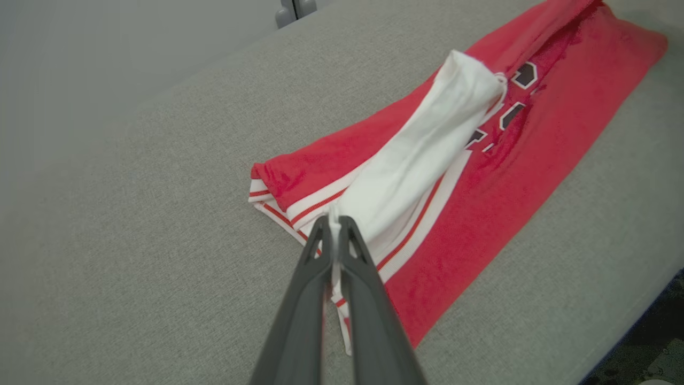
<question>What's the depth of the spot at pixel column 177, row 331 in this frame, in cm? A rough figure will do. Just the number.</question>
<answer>19</answer>
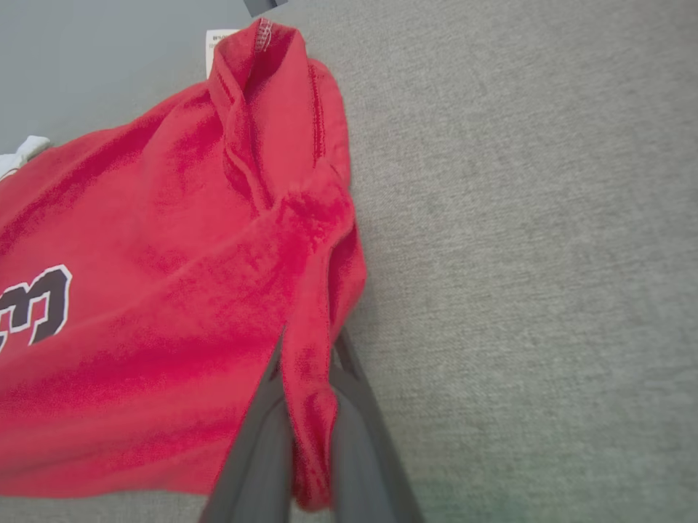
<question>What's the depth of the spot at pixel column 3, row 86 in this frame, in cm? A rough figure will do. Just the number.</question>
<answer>60</answer>
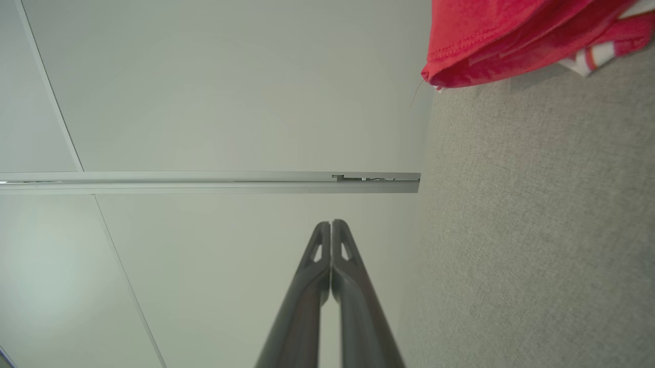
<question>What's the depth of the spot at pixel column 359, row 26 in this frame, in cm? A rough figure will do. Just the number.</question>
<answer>57</answer>
